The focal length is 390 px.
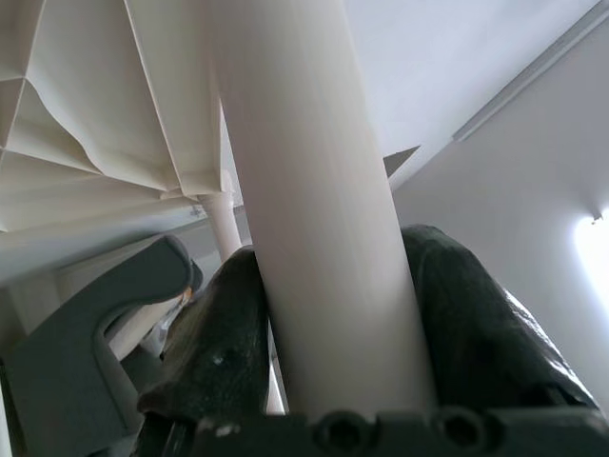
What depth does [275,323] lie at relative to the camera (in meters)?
0.077

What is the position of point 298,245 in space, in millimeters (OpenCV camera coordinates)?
(-2, 4, 72)

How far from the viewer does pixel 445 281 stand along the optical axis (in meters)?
0.068

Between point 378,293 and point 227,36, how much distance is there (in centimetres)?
5.7

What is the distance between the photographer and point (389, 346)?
7.0 cm

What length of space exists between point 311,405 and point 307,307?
20 millimetres

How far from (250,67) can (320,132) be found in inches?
0.74

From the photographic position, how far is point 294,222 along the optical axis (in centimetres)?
7.2

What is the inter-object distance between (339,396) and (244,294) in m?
0.027

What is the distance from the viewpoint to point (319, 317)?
0.233 feet

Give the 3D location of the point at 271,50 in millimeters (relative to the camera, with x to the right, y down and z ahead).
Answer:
(-7, -32, 72)

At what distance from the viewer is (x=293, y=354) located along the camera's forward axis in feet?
0.246

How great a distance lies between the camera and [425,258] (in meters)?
0.075

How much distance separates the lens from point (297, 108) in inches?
2.84

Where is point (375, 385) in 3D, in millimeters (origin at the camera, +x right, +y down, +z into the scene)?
(13, 30, 71)

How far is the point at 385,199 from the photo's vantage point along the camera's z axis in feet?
0.256
